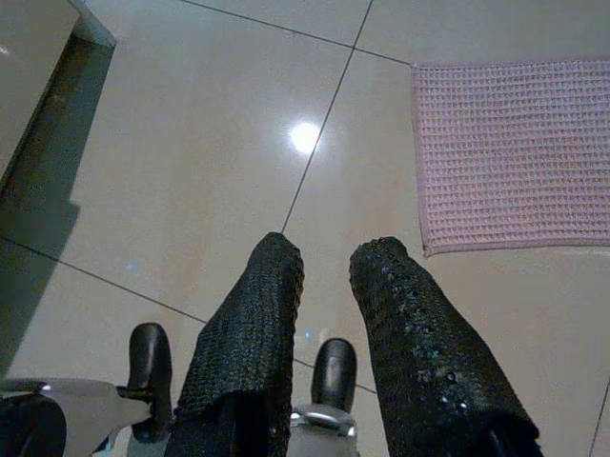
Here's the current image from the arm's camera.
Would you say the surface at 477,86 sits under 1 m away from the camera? yes
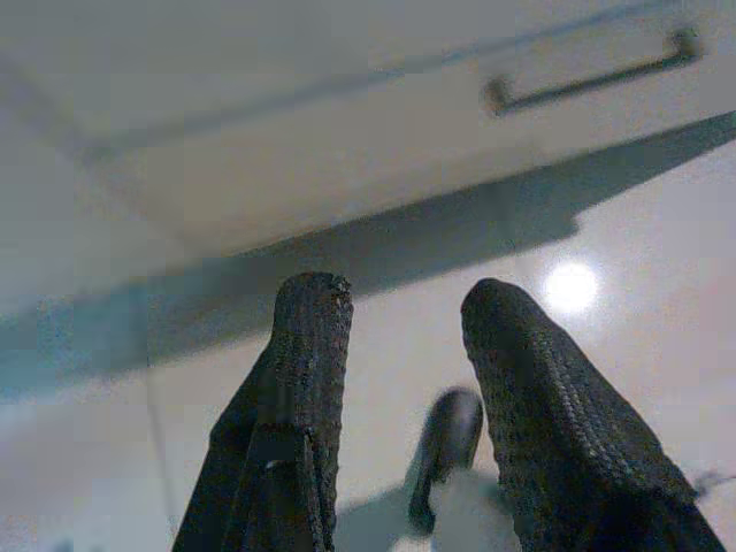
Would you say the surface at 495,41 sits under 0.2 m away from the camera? no
